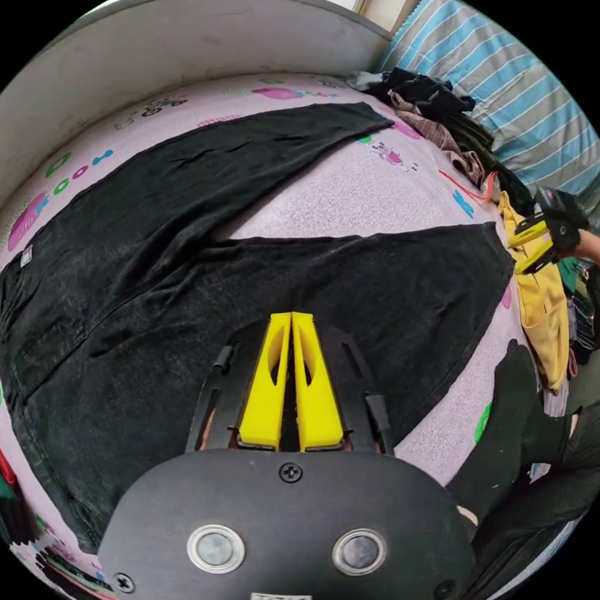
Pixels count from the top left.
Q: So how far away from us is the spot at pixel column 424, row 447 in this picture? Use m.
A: 0.215 m.
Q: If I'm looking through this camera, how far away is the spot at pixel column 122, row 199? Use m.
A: 0.242 m.
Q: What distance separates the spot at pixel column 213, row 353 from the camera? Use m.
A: 0.200 m.
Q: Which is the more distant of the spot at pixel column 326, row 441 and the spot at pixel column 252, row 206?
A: The spot at pixel column 252, row 206.
